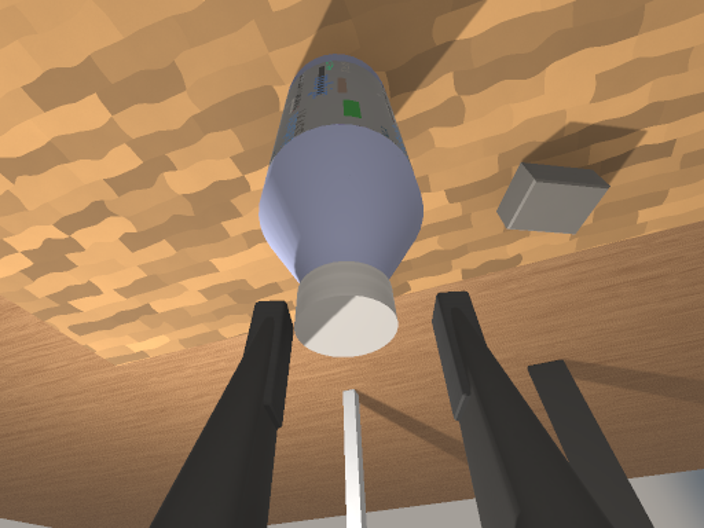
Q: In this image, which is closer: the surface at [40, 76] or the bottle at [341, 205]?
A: The bottle at [341, 205].
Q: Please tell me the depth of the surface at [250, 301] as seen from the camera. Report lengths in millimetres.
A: 346 mm.
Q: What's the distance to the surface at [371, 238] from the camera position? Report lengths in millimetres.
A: 108 mm.
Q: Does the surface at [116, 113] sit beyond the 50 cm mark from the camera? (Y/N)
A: N.
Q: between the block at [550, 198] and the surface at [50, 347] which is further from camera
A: The surface at [50, 347].
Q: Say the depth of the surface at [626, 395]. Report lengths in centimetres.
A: 207 cm.
